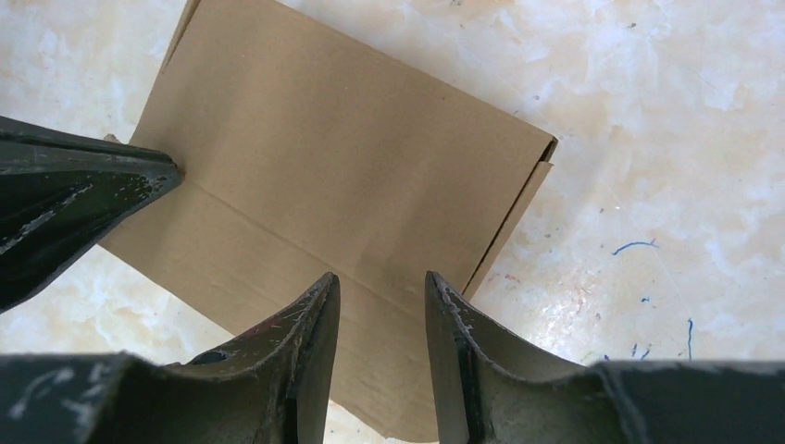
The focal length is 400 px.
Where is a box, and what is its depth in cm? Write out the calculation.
Position in the image: (364, 176)
Endpoints: (138, 125), (475, 288)
Apparent span = √((475 − 138)² + (288 − 125)²) = 374 px
Actual span ≈ 17.6 cm
Distance = focal length × actual span ÷ apparent span = 400 × 17.6 ÷ 374 = 18.8 cm
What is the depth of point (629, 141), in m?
0.196
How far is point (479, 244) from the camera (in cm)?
16.4
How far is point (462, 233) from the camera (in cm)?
16.5
